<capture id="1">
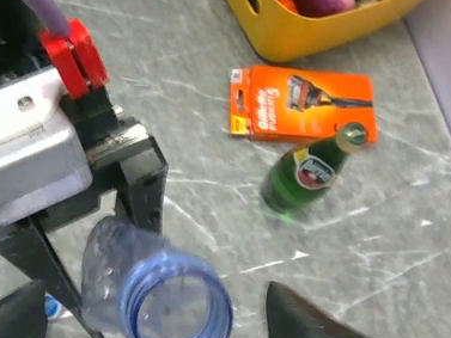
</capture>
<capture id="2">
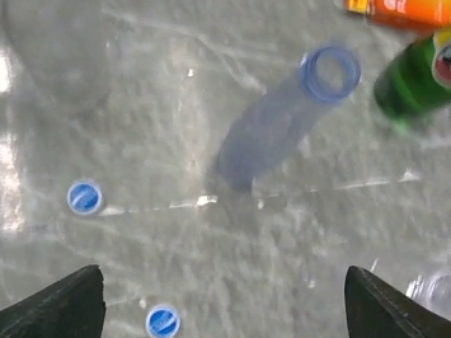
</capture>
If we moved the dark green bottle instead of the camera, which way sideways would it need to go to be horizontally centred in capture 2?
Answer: Left
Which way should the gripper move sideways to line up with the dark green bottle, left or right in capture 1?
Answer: Right
